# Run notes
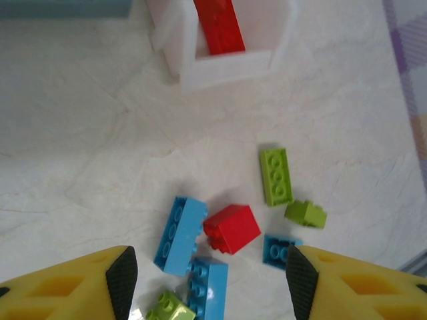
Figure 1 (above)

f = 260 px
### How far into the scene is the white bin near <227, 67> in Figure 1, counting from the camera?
About 24.3 cm

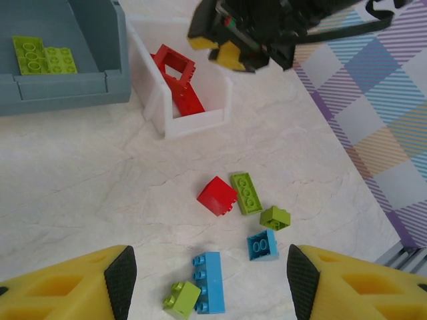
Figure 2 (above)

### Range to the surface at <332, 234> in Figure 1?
About 33.9 cm

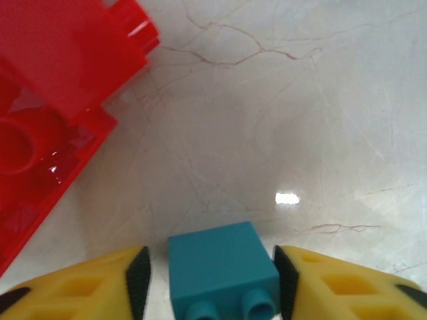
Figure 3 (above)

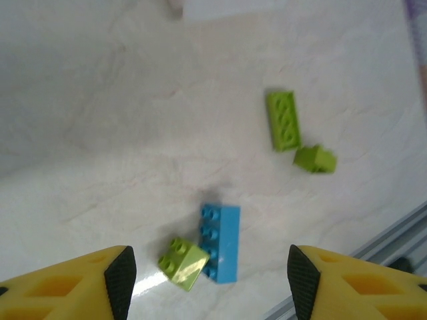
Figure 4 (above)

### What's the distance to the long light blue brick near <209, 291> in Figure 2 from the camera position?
About 28.1 cm

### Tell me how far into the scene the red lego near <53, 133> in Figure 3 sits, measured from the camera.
About 5.8 cm

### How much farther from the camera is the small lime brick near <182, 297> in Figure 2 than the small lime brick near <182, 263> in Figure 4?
6.8 cm

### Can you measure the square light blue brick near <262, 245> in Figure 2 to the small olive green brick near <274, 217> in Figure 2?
About 4.6 cm

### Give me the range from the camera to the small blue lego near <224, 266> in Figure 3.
About 7.8 cm

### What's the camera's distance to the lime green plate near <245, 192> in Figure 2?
About 39.9 cm

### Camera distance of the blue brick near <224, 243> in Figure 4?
About 21.6 cm

